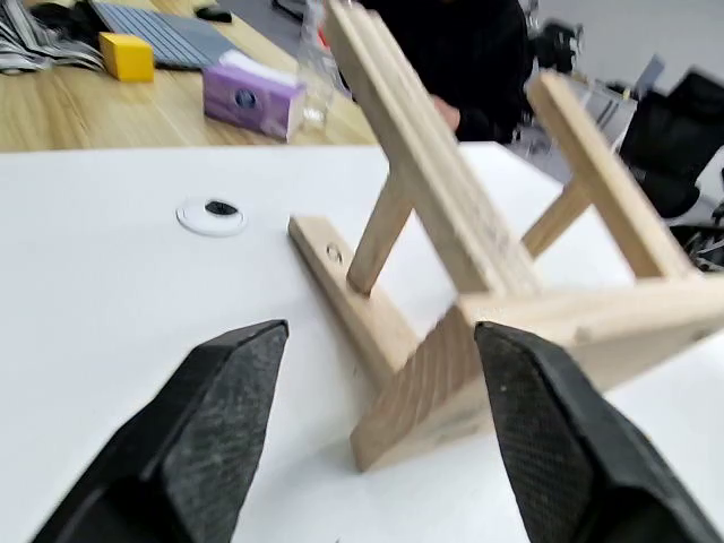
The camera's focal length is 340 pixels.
Of the pair the purple box located at (251, 98) and the round white grommet located at (212, 216), the one farther out is the purple box.
The camera is separated from pixel (500, 433) by 84 mm.
Pixel (239, 358) sits 72 mm from the camera.
